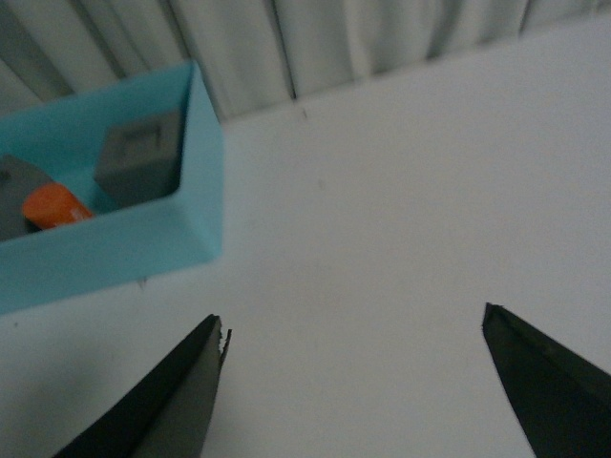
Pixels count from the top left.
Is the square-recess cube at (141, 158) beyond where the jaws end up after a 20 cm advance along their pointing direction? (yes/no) Yes.
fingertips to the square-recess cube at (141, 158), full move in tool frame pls 17.8 cm to the left / 5.8 cm down / 29.8 cm forward.
